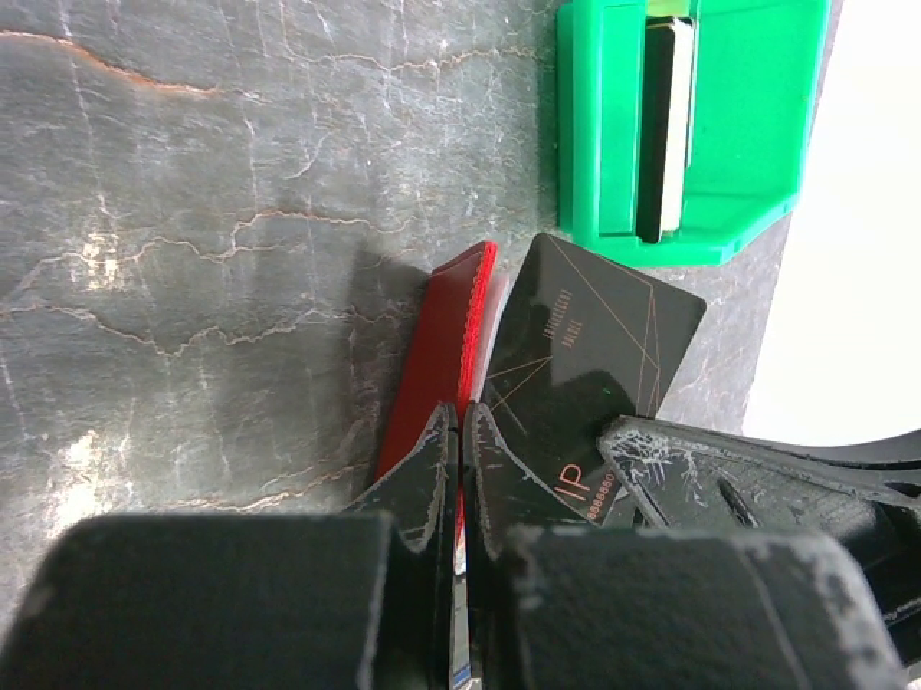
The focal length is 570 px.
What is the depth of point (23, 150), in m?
0.118
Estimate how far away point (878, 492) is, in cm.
15.1
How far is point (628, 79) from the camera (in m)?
0.226
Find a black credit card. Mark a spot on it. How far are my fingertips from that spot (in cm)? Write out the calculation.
Where the fingertips would meet: pixel (461, 421), depth ≈ 14.9 cm
Black credit card: pixel (596, 334), depth ≈ 16.2 cm
Ahead = object depth - fingertip depth = 16.2 - 14.9 = 1.3 cm
Right of the fingertips ≈ 3.9 cm
Down from the fingertips ≈ -2.3 cm
Total distance = √(ahead² + right² + down²) = √(1.3² + 3.9² + (-2.3)²) = 4.7 cm
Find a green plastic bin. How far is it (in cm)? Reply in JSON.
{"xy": [759, 46], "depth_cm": 32.3}
